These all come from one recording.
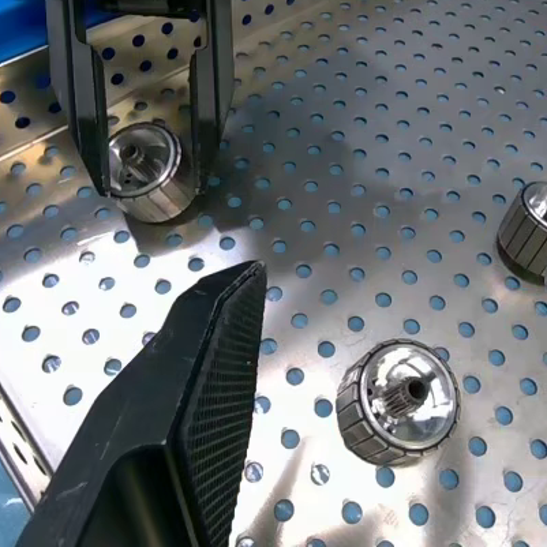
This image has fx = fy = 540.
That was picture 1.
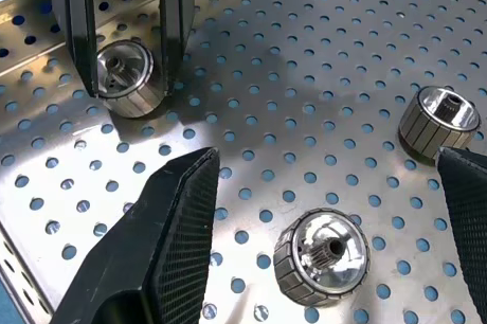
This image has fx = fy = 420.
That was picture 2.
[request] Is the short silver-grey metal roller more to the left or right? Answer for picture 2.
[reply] Right
